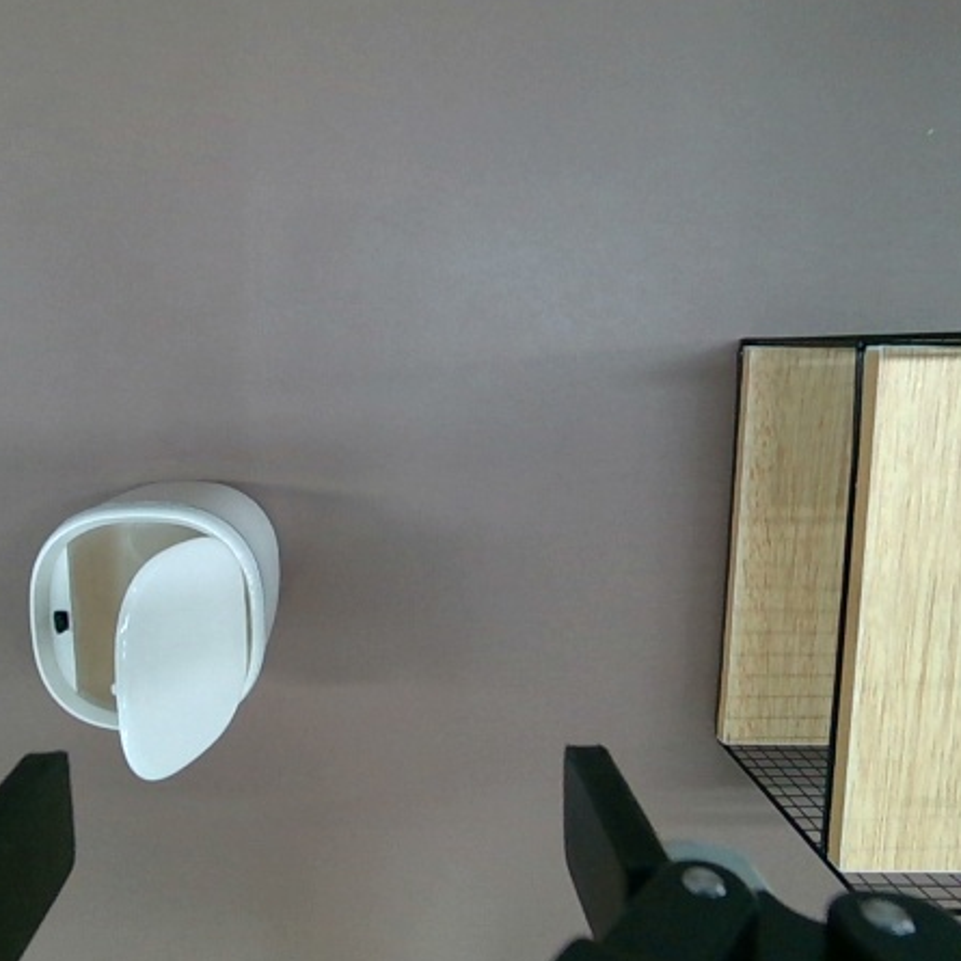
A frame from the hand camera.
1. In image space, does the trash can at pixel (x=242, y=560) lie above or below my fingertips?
In the image, the trash can at pixel (x=242, y=560) is above the fingertips.
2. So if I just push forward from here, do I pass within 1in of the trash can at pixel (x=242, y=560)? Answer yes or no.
No.
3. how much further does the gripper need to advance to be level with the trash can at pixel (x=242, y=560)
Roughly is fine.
Something like 31cm.
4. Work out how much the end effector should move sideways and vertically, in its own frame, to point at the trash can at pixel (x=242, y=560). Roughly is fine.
You'd move 7cm left and 5cm down.
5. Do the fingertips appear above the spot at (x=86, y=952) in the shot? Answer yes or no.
Yes.
